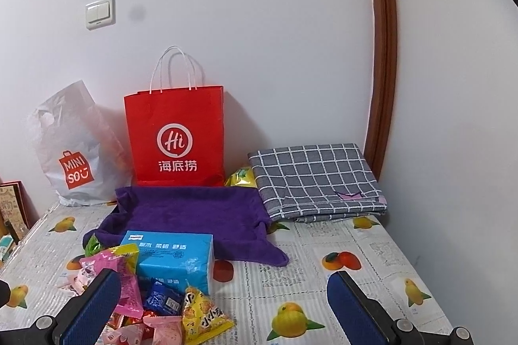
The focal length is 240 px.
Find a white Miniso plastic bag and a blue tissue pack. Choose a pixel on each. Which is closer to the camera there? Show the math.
White Miniso plastic bag: pixel (83, 162), depth ≈ 53.0 cm
Blue tissue pack: pixel (180, 260), depth ≈ 35.1 cm
Depths: 35.1 < 53.0
Closer: blue tissue pack
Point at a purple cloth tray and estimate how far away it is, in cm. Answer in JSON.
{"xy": [233, 215], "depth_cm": 54.9}
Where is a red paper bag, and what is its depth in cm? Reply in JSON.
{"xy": [176, 127], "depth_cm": 53.2}
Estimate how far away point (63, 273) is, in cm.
38.0
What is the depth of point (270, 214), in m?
0.518
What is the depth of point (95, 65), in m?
0.533
